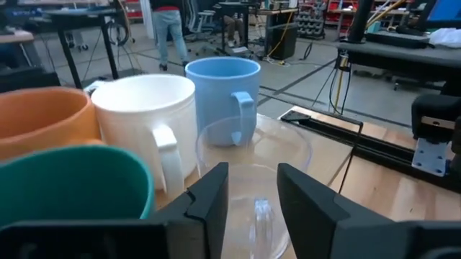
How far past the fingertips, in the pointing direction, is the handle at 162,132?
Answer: Estimated 6.1 centimeters.
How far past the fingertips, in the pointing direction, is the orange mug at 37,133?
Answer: Estimated 2.3 centimeters.
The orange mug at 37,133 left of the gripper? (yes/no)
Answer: yes
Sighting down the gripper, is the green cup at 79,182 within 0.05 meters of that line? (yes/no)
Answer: no
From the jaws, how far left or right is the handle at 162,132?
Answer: I'd say 6.1 centimeters to the left.
